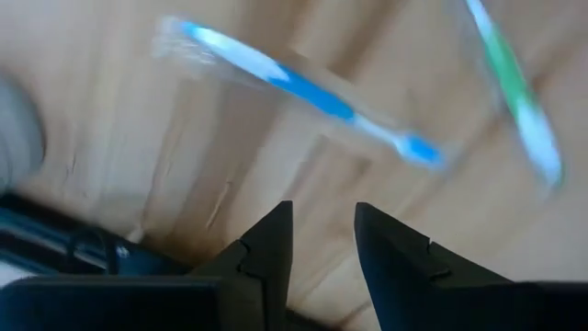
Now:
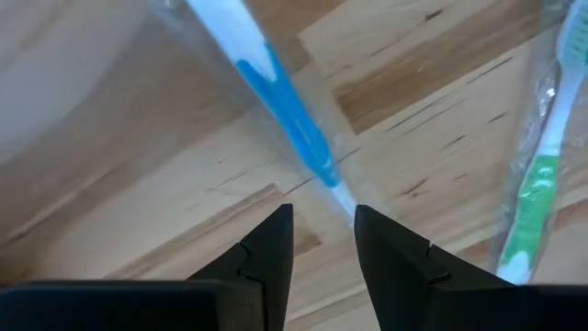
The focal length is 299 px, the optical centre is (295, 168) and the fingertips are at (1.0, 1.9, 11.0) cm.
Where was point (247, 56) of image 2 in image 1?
[268, 72]
